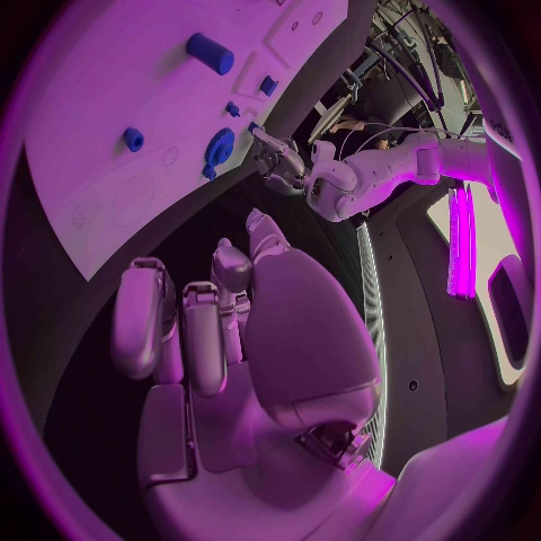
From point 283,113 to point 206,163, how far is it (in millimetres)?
270

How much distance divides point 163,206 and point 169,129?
120mm

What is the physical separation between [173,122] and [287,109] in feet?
1.203

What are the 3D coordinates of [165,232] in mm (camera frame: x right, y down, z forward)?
(-215, -63, 276)

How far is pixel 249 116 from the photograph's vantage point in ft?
0.750

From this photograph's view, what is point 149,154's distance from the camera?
113mm

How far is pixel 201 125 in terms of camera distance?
0.499 feet

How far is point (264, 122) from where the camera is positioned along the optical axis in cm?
29.7

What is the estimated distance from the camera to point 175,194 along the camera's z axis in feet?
0.701

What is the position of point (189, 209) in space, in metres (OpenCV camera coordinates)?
(-0.177, -0.113, 0.314)

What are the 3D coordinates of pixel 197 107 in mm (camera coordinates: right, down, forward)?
(-77, -146, 122)

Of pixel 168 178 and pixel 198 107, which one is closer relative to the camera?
pixel 198 107

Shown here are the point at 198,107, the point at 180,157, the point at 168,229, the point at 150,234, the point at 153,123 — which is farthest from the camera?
the point at 168,229

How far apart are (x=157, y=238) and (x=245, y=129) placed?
249 millimetres

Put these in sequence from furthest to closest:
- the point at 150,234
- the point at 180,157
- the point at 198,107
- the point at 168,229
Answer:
the point at 168,229 > the point at 150,234 > the point at 180,157 > the point at 198,107

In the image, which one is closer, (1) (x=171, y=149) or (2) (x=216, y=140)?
(1) (x=171, y=149)

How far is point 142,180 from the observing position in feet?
0.421

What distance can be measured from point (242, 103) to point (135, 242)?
25.0cm

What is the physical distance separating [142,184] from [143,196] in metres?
0.019

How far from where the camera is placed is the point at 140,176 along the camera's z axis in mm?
121

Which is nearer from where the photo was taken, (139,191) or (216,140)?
(139,191)

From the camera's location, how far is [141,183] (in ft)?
0.422

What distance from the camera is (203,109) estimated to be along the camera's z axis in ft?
0.435
